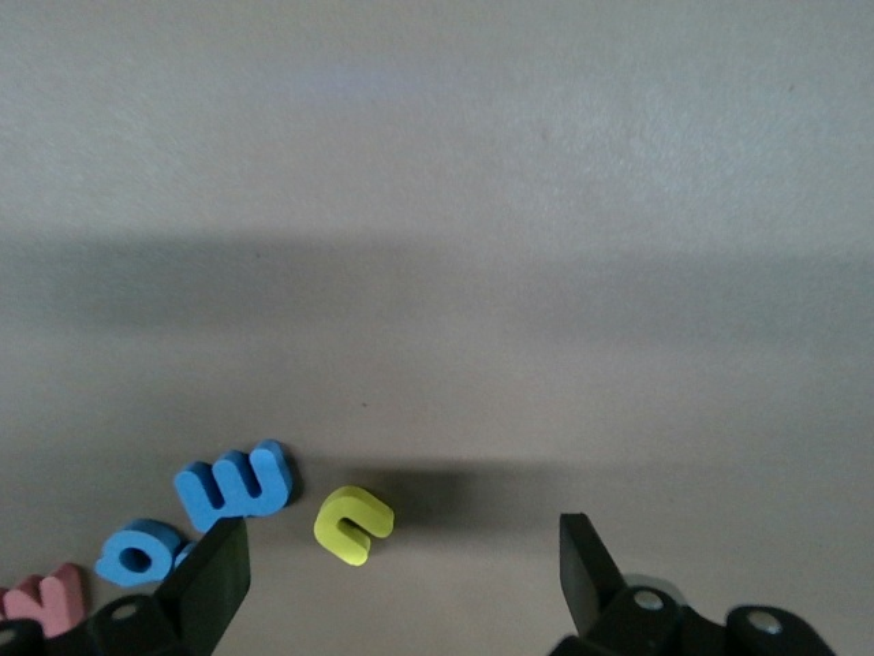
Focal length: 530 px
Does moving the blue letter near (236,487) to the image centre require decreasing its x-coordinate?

No.

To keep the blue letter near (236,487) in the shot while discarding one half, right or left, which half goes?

Right.

